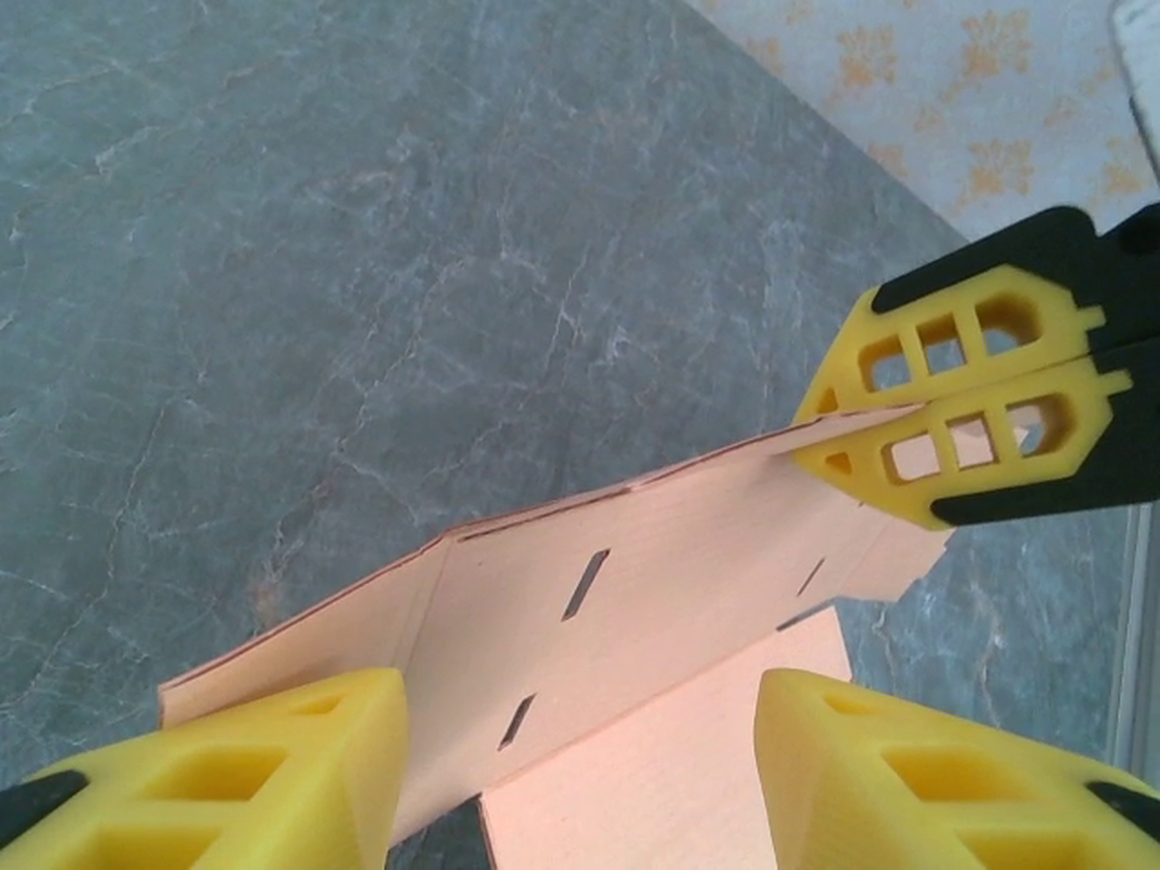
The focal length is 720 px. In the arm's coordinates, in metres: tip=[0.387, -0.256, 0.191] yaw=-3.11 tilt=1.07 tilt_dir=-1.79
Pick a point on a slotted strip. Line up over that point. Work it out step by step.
Slotted strip: pixel (617, 580)
Going straight down, the gripper lands at: (446, 769)
Gap right in the image ≈ 0.026 m
Gap up in the image ≈ 0.035 m
Image right, in the arm's axes = (cos(yaw), sin(yaw)) = (cos(-3.11), sin(-3.11)) = (-1.000, -0.032)
Image up, in the arm's axes = (-sin(yaw), cos(yaw)) = (0.032, -1.000)
Move = gap right × image right + gap up × image up = 0.026 × (-1.000, -0.032) + 0.035 × (0.032, -1.000) = (-0.025, -0.036) m
Target = tip + move = (0.387, -0.256) + (-0.025, -0.036) = (0.362, -0.292) m
Distance to move = √((-0.025)² + (-0.036)²) = 0.044 m
Lined up before moving (within 0.02 m)? 0.044 ≥ 0.02, so no
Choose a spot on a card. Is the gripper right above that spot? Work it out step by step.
Card: pixel (580, 753)
Going straight down, the gripper lands at: (446, 769)
Gap right in the image ≈ 0.048 m
Gap up in the image ≈ 0.012 m
Image right, in the arm's axes = (cos(yaw), sin(yaw)) = (cos(-3.11), sin(-3.11)) = (-1.000, -0.032)
Image up, in the arm's axes = (-sin(yaw), cos(yaw)) = (0.032, -1.000)
Move = gap right × image right + gap up × image up = 0.048 × (-1.000, -0.032) + 0.012 × (0.032, -1.000) = (-0.048, -0.014) m
Target = tip + move = (0.387, -0.256) + (-0.048, -0.014) = (0.339, -0.270) m
Distance to move = √((-0.048)² + (-0.014)²) = 0.050 m
Lined up (within 0.02 m)? 0.050 ≥ 0.02, so no
